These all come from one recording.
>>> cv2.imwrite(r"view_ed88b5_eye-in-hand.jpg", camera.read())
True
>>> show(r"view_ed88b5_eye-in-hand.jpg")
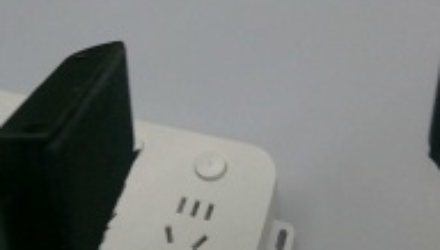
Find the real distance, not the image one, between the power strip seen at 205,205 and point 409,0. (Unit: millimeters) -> Close to 219 millimeters.
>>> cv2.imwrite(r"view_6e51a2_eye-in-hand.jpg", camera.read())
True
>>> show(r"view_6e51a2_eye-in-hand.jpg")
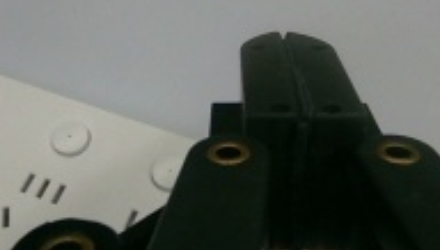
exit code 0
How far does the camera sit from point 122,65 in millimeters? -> I'd say 263 millimeters.
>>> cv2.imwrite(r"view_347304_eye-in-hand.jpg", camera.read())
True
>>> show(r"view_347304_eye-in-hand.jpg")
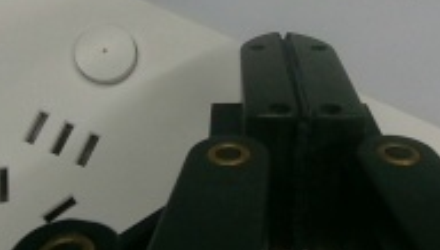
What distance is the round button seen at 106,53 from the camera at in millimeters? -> 121 millimeters from the camera.
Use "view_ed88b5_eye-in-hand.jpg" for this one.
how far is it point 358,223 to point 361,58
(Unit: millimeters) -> I get 115 millimeters.
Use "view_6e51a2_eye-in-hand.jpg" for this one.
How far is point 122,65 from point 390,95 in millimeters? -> It's about 143 millimeters.
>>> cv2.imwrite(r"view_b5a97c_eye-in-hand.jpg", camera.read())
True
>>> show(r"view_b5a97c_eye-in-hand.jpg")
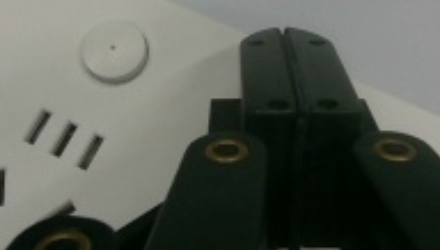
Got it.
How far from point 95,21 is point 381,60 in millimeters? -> Roughly 84 millimeters in a straight line.
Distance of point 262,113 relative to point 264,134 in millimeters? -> My estimate is 4 millimeters.
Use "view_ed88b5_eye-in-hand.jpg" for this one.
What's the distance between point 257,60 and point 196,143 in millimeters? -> The distance is about 94 millimeters.
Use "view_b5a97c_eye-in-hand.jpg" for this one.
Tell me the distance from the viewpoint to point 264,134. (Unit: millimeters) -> Maybe 82 millimeters.
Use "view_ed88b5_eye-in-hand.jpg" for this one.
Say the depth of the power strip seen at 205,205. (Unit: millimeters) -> It's 226 millimeters away.
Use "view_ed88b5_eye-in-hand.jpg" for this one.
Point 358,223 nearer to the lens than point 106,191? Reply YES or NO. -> NO.
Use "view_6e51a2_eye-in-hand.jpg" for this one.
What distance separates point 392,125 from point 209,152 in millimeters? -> About 195 millimeters, straight-line.
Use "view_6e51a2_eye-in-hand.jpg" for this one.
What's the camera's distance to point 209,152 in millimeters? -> Point 209,152 sits about 78 millimeters away.
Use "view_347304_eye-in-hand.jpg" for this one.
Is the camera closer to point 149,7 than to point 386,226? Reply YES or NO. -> NO.
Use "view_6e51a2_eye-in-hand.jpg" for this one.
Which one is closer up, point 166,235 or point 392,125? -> Looks like point 166,235.
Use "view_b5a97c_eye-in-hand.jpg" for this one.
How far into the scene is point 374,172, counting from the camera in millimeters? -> It's about 71 millimeters away.
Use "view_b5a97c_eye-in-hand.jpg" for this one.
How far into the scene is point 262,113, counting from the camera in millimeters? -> It's about 81 millimeters away.
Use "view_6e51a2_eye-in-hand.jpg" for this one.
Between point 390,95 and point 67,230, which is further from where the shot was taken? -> Point 390,95, it's more distant.
